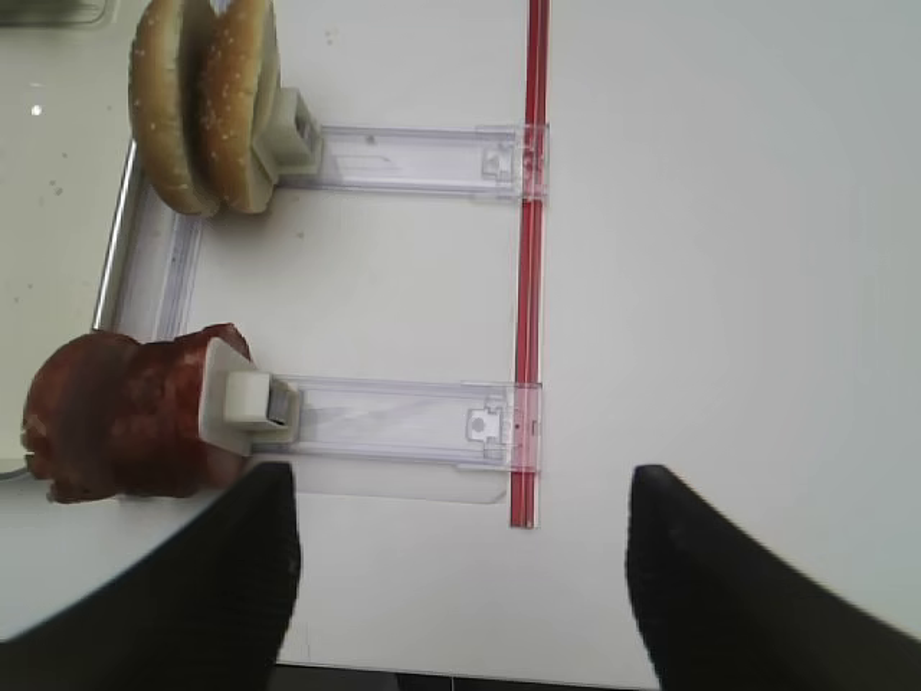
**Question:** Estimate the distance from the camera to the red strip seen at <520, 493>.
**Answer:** 30 cm.

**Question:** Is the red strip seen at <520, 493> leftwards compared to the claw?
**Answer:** No.

